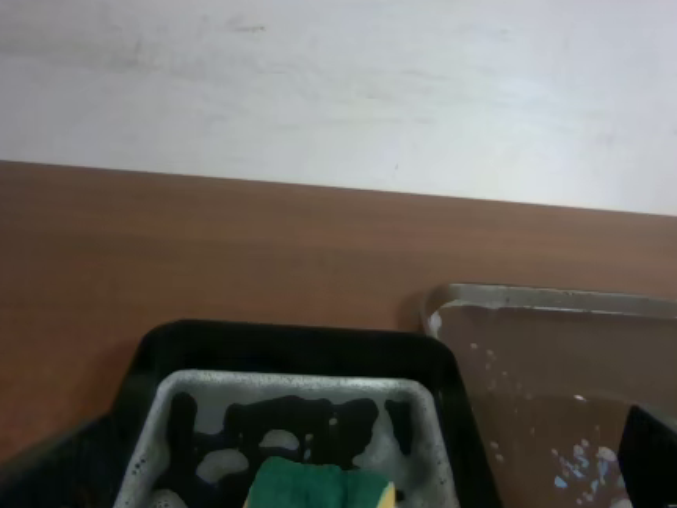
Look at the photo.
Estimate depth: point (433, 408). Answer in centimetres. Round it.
Looks like 32 cm.

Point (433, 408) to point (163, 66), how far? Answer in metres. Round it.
Roughly 0.45 m.

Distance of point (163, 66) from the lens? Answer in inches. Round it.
Roughly 22 in from the viewpoint.

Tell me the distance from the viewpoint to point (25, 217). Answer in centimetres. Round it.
Roughly 49 cm from the viewpoint.

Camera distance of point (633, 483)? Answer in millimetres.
About 87 mm from the camera.

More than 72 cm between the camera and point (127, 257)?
no

